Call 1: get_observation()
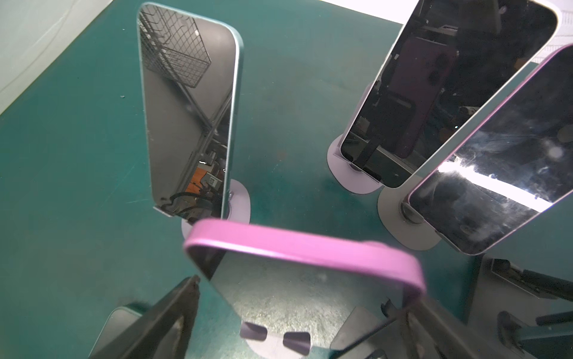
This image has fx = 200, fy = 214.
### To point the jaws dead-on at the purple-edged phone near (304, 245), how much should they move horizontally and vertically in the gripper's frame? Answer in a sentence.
In the plane perpendicular to the gripper's axis, the tool must move to align with the purple-edged phone near (304, 245) by 3 millimeters right and 48 millimeters up.

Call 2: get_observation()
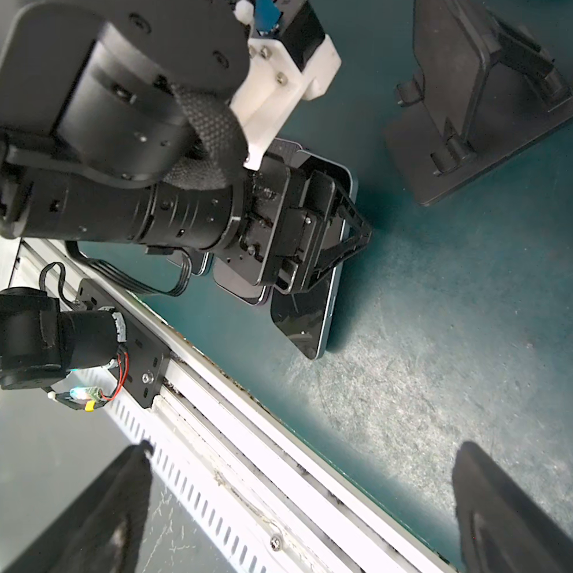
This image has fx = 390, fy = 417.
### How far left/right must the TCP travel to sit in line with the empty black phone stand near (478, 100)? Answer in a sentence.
The left-right offset of the empty black phone stand near (478, 100) with respect to the end effector is 87 millimeters right.

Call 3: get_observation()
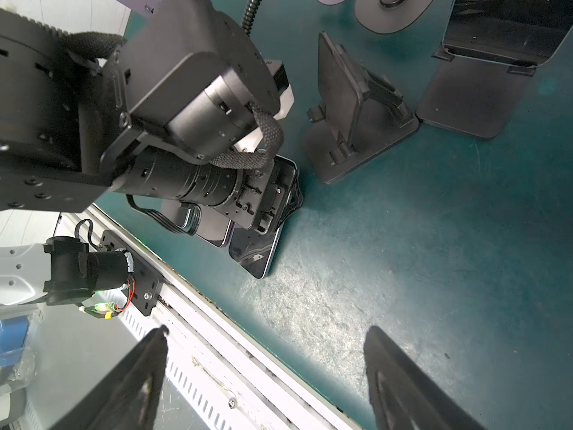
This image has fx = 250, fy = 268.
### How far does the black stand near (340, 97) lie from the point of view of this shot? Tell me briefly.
The depth of the black stand near (340, 97) is 204 millimeters.

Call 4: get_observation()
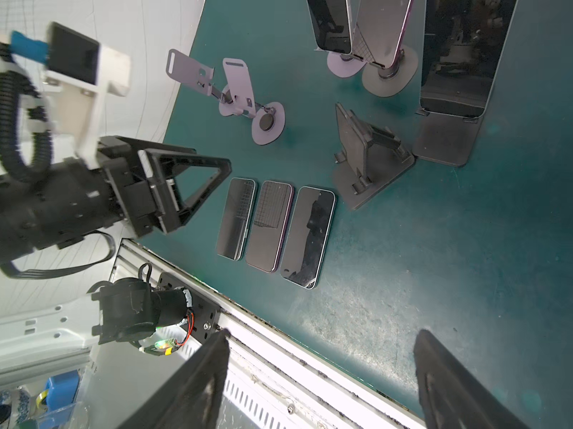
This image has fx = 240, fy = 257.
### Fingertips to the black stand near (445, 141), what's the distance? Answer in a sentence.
The distance separating the black stand near (445, 141) from the fingertips is 307 millimeters.

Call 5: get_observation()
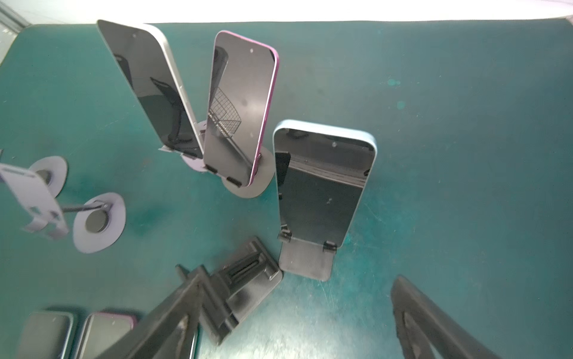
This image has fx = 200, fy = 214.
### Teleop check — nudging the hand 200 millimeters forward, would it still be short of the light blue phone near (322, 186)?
Nope

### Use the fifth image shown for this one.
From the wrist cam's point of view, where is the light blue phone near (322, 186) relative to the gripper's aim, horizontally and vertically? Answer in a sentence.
The lateral and vertical move bringing the gripper in line with the light blue phone near (322, 186) is 23 millimeters right and 6 millimeters up.

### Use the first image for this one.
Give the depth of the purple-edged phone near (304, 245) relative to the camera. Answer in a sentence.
The purple-edged phone near (304, 245) lies at roughly 53 millimeters from the camera.

